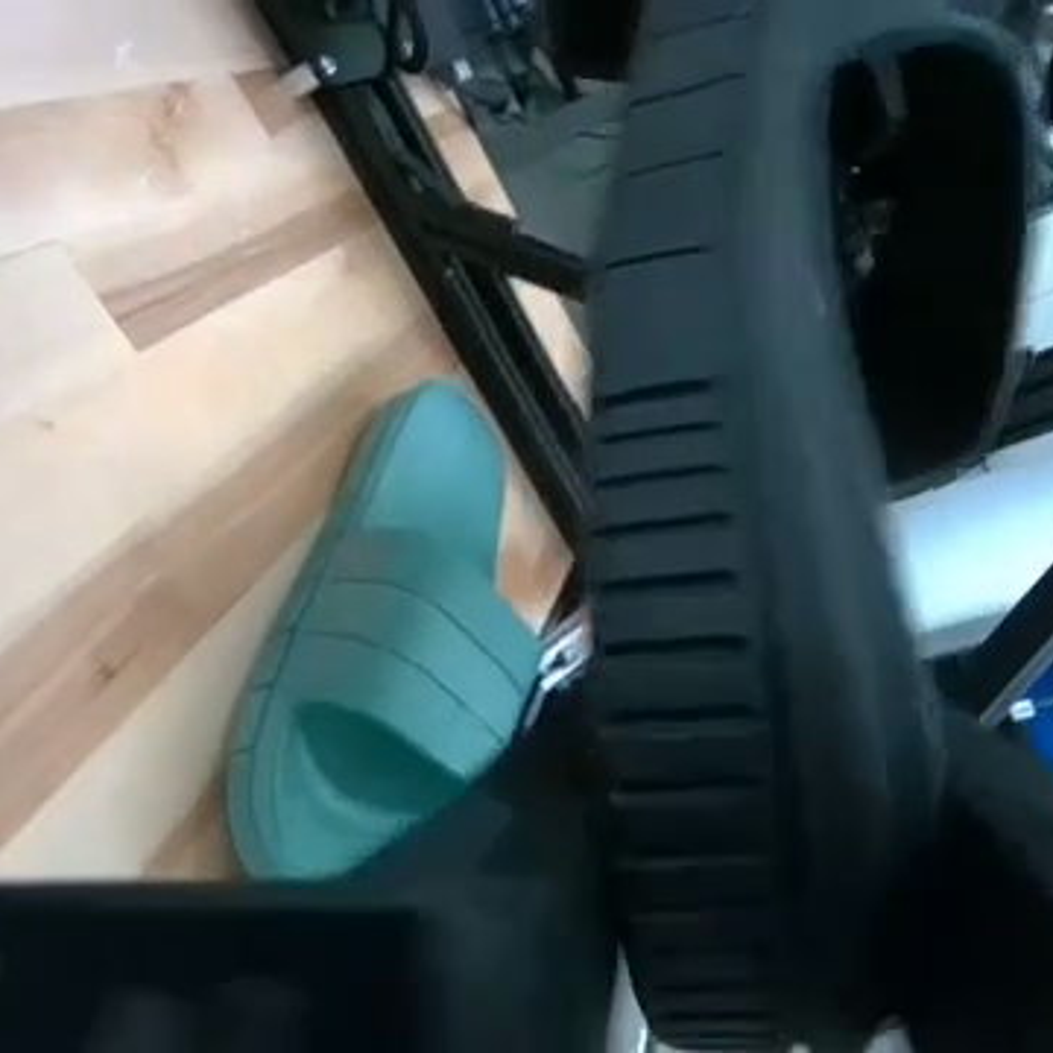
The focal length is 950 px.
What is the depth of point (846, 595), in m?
0.070
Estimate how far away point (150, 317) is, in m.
0.356
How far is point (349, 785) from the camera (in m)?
0.343
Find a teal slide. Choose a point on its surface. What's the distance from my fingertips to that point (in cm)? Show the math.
Where the fingertips would meet: pixel (747, 701), depth ~ 11.0 cm
Teal slide: pixel (402, 653), depth ~ 34.4 cm
Forward = object depth - fingertip depth = 34.4 - 11.0 = 23.4 cm
Right of the fingertips ~ -10.4 cm
Down from the fingertips ~ 2.4 cm
Distance = sqrt(forward**2 + right**2 + down**2) = sqrt(23.4**2 + (-10.4)**2 + 2.4**2) = 25.7 cm
